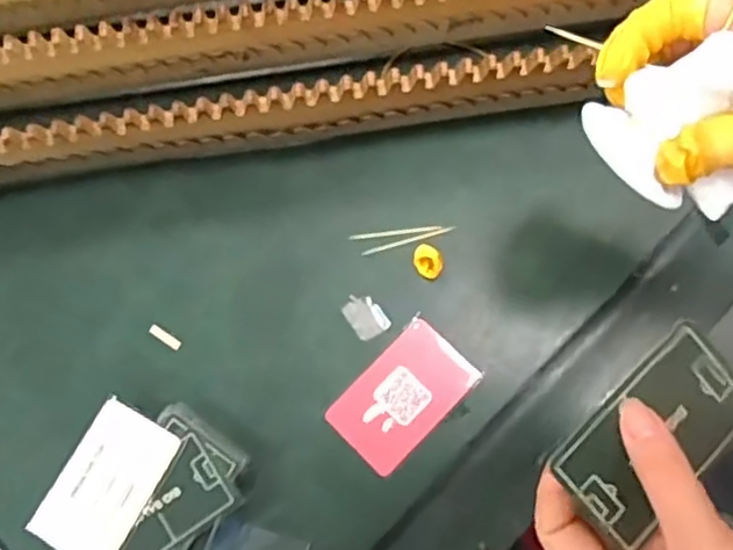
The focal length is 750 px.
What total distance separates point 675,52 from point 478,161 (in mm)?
195

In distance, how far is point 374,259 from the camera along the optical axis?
1.587ft

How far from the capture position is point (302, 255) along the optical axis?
19.13 inches

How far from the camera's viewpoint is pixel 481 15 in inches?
18.23

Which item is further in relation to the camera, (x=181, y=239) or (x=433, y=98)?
(x=181, y=239)

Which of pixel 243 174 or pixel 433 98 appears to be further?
pixel 243 174

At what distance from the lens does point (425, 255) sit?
1.538ft

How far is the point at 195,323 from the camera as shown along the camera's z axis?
485 mm

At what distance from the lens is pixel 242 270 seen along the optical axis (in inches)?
19.23

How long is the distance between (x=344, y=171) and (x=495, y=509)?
0.233 metres

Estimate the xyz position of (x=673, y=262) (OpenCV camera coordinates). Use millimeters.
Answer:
(198, -8, 473)

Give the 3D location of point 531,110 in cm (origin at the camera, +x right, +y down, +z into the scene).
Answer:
(10.7, -10.6, 47.6)

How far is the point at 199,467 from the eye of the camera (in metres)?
0.449

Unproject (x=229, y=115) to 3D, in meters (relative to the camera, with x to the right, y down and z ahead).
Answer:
(-0.079, -0.093, 0.439)

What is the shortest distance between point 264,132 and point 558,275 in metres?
0.208

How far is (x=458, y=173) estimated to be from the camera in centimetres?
48.6

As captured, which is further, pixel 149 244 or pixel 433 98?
pixel 149 244

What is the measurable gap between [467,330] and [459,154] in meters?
0.114

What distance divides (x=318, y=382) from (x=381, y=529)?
0.313ft

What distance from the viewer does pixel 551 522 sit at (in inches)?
11.86

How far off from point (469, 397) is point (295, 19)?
254 millimetres
